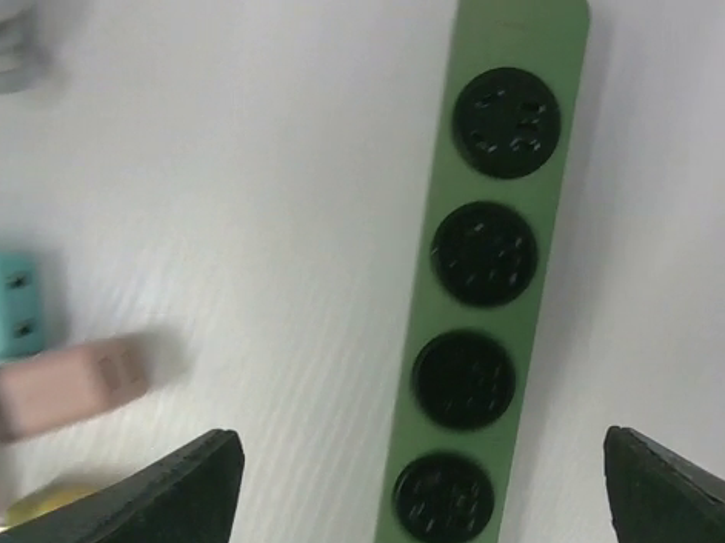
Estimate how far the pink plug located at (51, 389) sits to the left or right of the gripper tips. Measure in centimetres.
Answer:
12.7 cm left
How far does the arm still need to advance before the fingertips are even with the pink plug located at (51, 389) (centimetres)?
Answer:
5.5 cm
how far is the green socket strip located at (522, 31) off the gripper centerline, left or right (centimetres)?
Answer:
3.4 cm right
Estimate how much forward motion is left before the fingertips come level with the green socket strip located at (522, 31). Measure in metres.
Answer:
0.148 m
